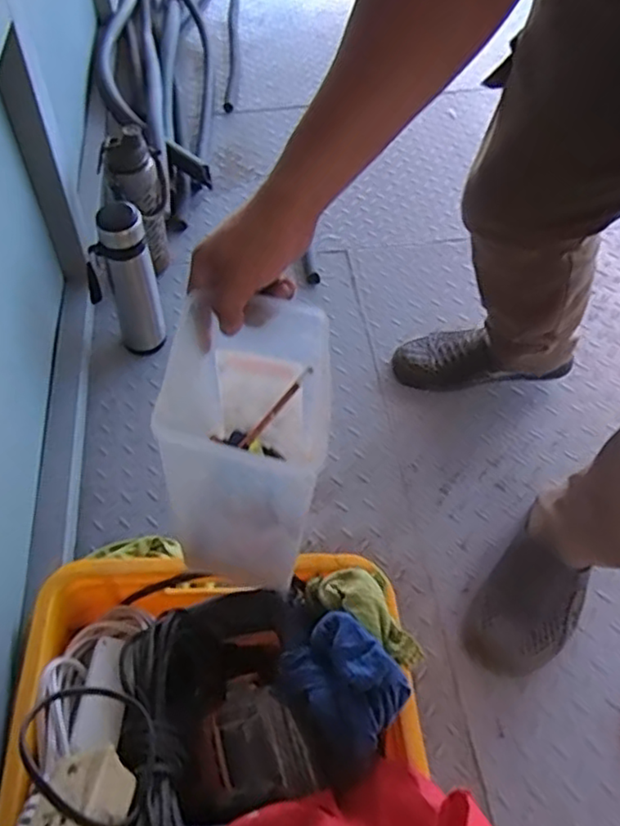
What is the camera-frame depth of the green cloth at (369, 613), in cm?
60.7
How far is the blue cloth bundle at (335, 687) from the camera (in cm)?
56.4
